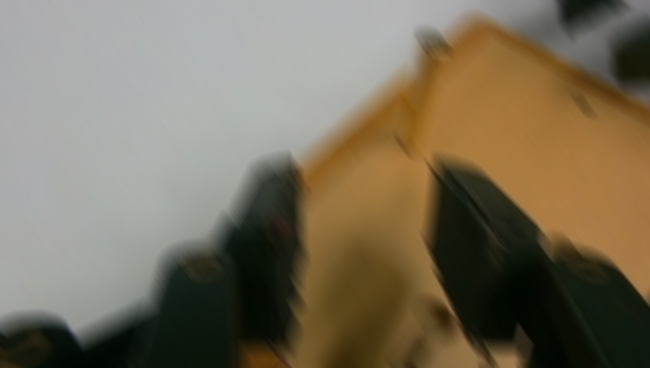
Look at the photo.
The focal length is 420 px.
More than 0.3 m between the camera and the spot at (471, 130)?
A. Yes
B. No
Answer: B
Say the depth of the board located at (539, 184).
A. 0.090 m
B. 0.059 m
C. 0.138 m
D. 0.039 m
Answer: C
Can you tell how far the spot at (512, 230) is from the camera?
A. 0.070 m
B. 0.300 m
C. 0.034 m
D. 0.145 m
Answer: A
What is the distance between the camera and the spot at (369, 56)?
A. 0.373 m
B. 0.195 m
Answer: B
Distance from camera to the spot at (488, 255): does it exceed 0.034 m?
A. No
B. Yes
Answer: B
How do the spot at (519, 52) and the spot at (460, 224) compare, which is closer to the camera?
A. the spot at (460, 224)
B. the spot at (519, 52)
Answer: A
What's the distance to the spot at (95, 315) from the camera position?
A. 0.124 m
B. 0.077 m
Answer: A
